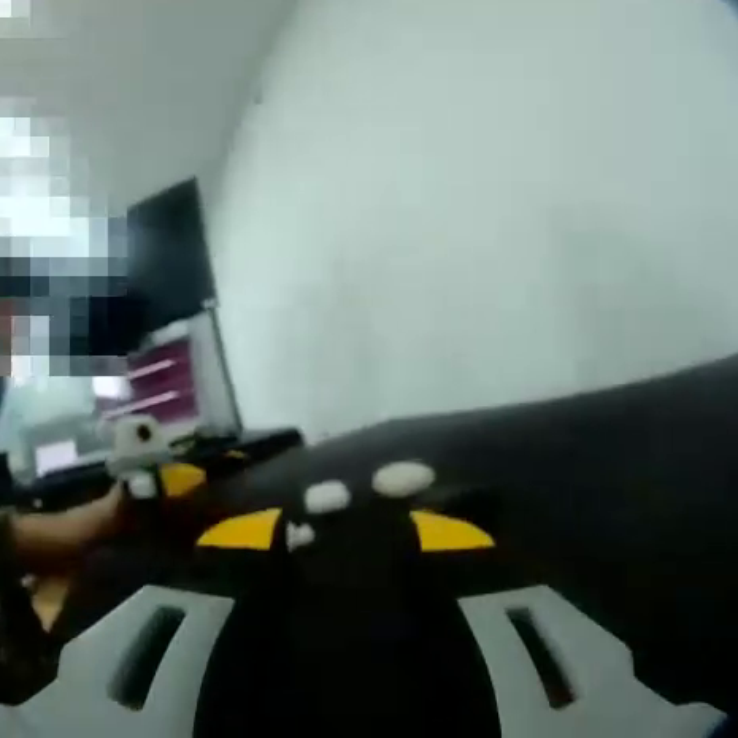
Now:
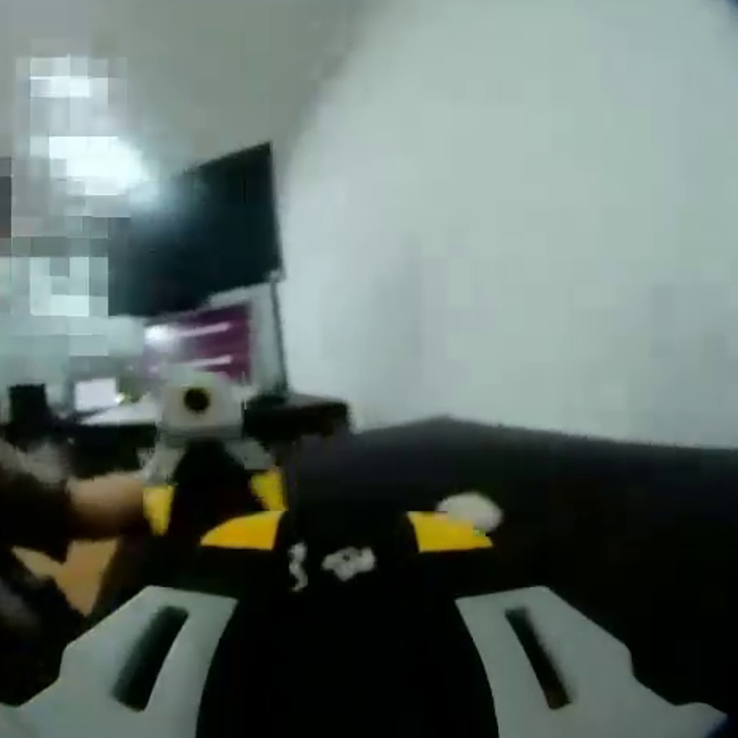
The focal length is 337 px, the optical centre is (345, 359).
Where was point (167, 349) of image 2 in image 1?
[117, 395]
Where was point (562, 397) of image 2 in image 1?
[500, 371]
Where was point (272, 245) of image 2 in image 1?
[206, 272]
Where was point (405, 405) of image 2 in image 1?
[354, 416]
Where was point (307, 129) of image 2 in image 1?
[230, 167]
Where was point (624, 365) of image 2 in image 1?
[552, 326]
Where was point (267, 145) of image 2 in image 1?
[193, 179]
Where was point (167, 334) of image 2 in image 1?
[114, 379]
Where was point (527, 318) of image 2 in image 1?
[452, 305]
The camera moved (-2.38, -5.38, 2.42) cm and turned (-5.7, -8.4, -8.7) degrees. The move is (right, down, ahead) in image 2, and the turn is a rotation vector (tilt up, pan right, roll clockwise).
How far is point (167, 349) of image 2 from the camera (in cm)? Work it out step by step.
Match in image 1: (117, 395)
Lens distortion: too large to triangulate
Depth by eye: about 80.7 cm
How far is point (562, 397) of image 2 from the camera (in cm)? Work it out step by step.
Match in image 1: (500, 371)
Lens distortion: too large to triangulate
Depth by eye: about 53.2 cm
